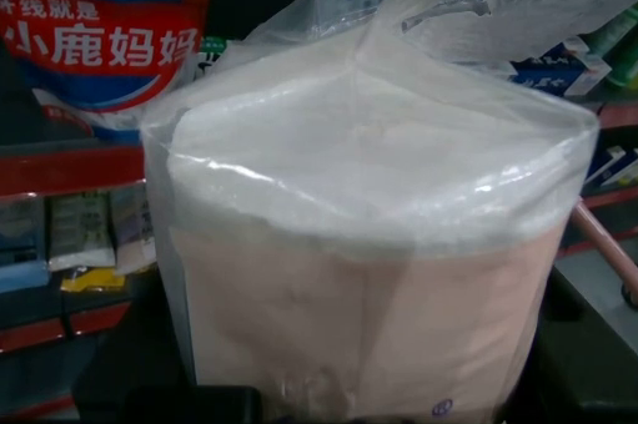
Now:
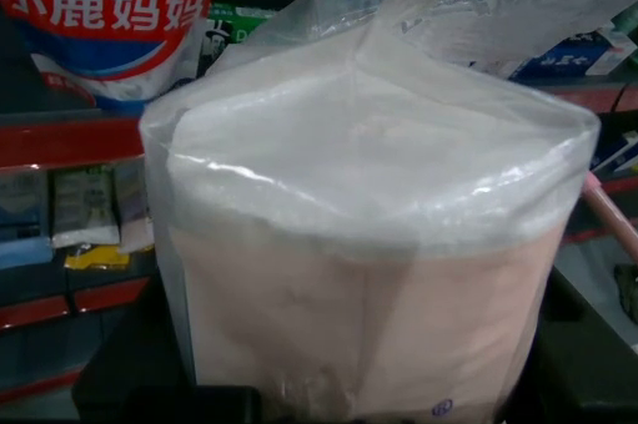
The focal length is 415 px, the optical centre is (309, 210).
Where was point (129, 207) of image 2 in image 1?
[125, 230]
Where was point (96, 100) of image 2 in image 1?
[94, 130]
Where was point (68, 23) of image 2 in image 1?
[68, 61]
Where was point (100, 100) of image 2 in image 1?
[98, 130]
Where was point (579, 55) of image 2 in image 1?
[556, 77]
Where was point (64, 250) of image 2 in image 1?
[60, 273]
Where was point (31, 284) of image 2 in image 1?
[28, 308]
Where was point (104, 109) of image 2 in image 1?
[101, 138]
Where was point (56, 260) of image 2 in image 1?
[52, 283]
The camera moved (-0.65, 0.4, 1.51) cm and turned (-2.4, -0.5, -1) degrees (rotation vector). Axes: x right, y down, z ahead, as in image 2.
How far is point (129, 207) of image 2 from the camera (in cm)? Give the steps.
In image 1: (125, 230)
Lens distortion: small
Without the rotation = (125, 230) rotated by (2.4, 0.5, 1) degrees = (129, 209)
Disparity in y = 209 - 207 = 2 px, too small to triangulate
Depth ≈ 69.1 cm
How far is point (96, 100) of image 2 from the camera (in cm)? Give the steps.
In image 1: (94, 130)
Lens distortion: small
Without the rotation = (94, 130) rotated by (2.4, 0.5, 1) degrees = (98, 108)
Disparity in y = 108 - 100 = 8 px, too small to triangulate
Depth ≈ 34.8 cm
